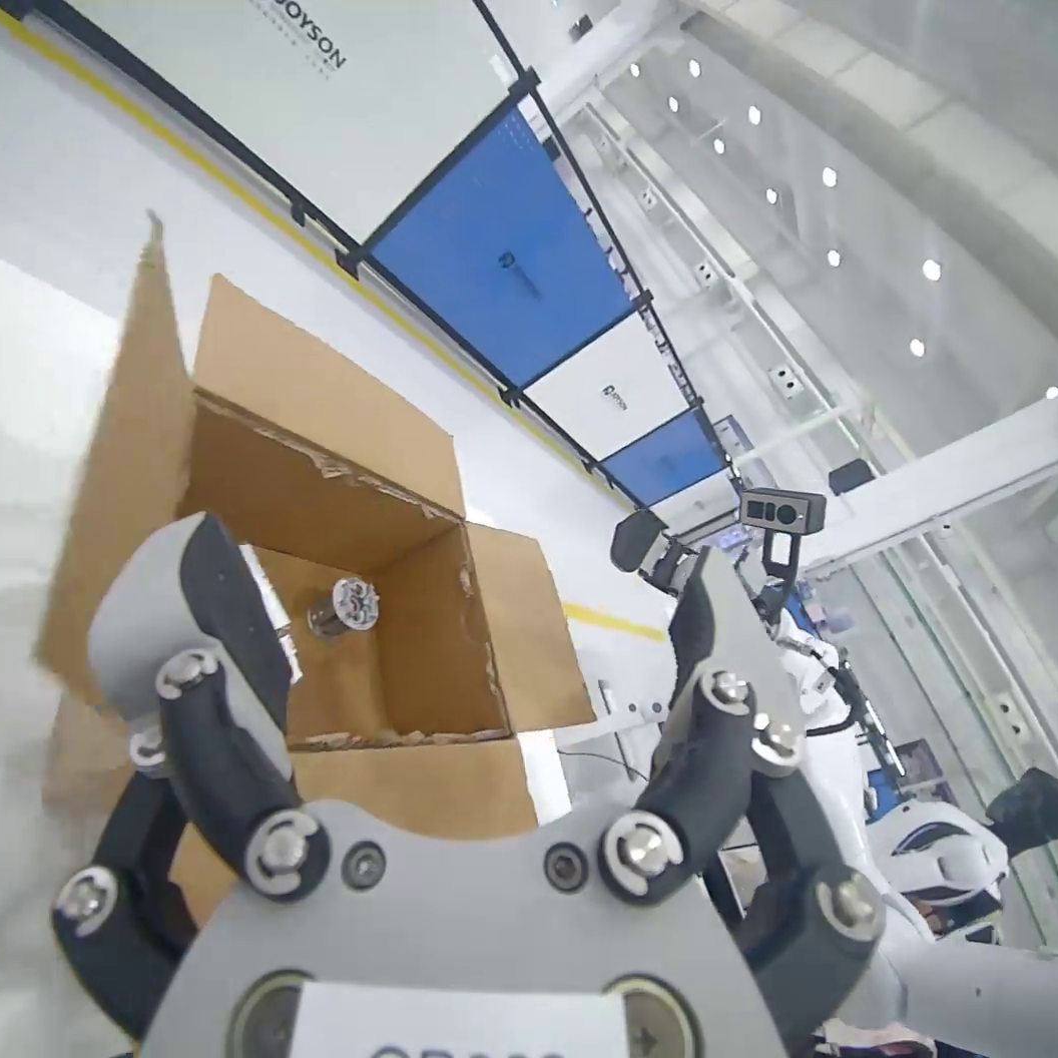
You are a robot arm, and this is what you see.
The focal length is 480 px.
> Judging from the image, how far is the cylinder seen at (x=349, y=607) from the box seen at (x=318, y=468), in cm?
15.1 cm
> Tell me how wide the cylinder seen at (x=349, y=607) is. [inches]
2.0 in
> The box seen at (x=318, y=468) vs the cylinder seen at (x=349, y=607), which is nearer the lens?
the box
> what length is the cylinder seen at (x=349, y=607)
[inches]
3.0 in
